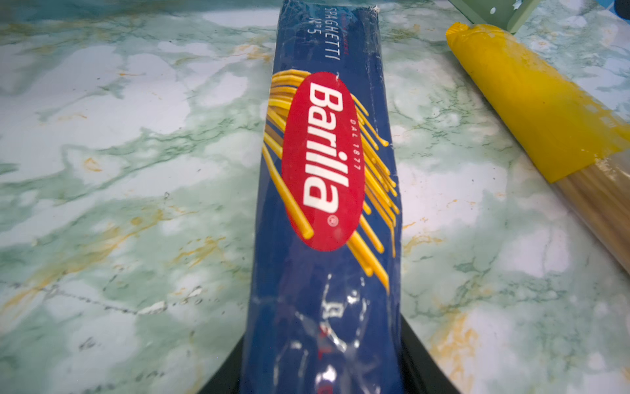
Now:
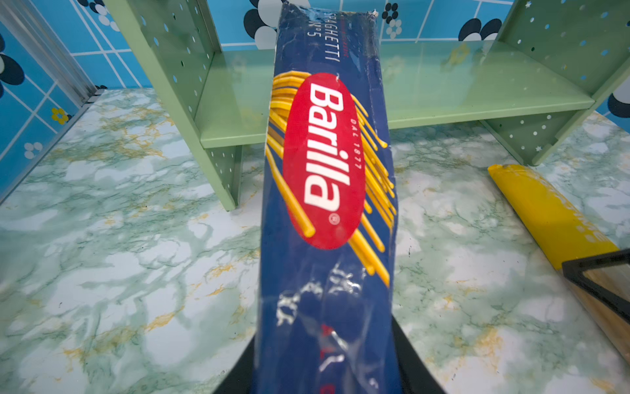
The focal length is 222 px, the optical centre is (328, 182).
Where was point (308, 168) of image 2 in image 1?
moved
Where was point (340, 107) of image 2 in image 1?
moved
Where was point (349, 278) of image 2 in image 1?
moved
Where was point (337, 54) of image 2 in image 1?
moved
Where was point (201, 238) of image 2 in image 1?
out of view
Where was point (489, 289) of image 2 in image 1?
[451, 234]
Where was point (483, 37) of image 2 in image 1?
out of view
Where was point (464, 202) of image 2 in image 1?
[408, 91]
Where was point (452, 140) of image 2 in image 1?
[392, 5]
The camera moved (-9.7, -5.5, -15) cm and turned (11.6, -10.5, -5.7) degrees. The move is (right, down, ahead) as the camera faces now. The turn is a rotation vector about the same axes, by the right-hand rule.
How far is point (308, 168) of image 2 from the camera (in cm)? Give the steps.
Match in image 1: it moved, so can't triangulate
Depth ≈ 8.1 cm
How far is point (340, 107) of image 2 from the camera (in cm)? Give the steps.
Match in image 1: it moved, so can't triangulate
Depth ≈ 10.4 cm
